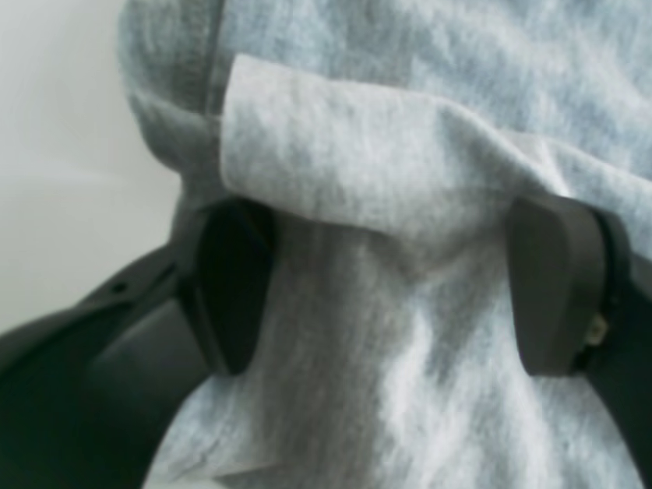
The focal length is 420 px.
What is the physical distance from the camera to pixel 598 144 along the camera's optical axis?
11.0 cm

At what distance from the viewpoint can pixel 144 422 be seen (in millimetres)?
77

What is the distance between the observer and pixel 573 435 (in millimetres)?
102

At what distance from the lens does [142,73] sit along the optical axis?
0.351ft

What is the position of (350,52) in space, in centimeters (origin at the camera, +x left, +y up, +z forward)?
(-0.6, 4.8, 10.8)

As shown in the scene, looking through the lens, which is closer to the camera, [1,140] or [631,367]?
[631,367]

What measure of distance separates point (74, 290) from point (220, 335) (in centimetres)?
5.0

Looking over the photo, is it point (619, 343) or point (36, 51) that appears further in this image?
point (36, 51)

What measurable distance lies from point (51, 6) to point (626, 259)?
14.0cm

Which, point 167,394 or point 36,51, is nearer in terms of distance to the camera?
point 167,394

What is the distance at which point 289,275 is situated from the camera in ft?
0.355

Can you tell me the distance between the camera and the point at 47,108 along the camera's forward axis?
11.5 centimetres

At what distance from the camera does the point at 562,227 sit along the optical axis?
0.236 ft

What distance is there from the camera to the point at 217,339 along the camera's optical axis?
0.287 ft

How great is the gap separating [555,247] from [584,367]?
0.086ft

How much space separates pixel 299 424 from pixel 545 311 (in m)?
0.063

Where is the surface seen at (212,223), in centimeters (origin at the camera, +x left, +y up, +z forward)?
(2.2, 0.4, 8.9)

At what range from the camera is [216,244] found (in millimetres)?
90

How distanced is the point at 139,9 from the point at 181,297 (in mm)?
72

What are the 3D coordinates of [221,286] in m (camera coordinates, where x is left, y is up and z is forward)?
(0.020, -0.009, 0.090)

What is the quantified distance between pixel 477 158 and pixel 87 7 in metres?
0.101
